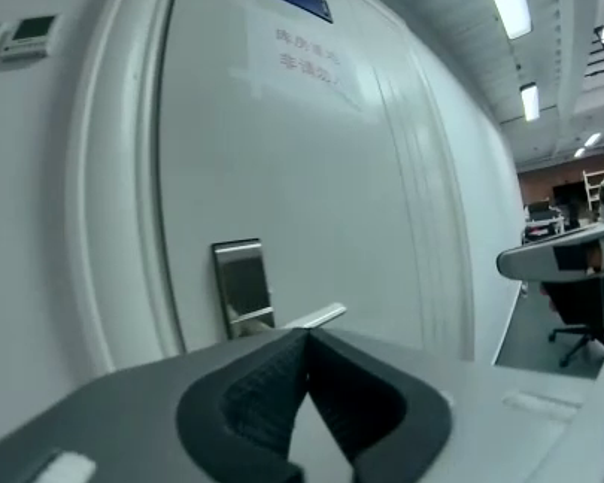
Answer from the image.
1. how far is it the surface at column 498, row 342 to the surface at column 331, row 17
About 206.0 centimeters.
2. Which has the larger depth value, the surface at column 272, row 319 or the surface at column 360, row 275?
The surface at column 360, row 275.
3. Locate the lock plate and estimate the distance from the camera (centimetres).
column 239, row 283, 29.0 centimeters
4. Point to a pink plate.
This photo doesn't show any pink plate.
